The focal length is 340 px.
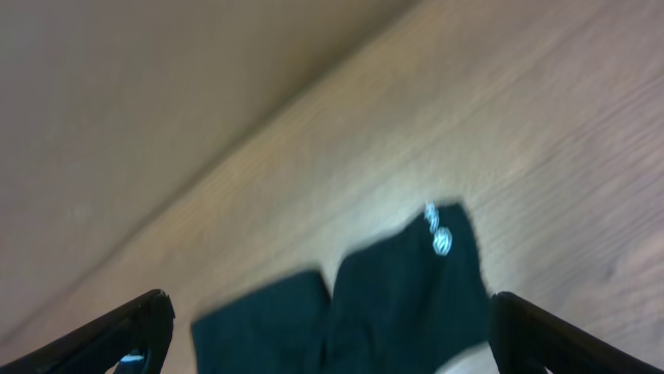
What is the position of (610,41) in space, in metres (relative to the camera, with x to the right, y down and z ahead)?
(0.293, -0.150, 0.347)

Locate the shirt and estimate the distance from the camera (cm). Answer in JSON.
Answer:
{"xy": [404, 305], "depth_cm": 34.6}

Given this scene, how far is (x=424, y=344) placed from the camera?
334 mm

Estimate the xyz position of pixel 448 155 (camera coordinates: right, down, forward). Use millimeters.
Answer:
(135, -34, 379)

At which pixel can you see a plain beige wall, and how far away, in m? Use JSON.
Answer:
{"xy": [156, 104], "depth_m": 0.356}

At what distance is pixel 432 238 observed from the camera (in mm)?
355

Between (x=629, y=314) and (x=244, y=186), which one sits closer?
(x=629, y=314)

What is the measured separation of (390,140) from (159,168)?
0.988 ft

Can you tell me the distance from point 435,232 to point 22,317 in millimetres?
644

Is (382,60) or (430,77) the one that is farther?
(382,60)

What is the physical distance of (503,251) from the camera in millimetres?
334

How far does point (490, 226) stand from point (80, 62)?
406 mm

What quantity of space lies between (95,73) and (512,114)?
16.19 inches

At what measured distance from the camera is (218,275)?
0.445 metres

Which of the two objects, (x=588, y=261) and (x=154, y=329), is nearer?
(x=154, y=329)

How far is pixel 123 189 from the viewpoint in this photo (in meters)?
0.432

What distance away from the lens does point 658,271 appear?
0.289 m

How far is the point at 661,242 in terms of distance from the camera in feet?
0.961

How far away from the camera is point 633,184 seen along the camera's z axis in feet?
1.018
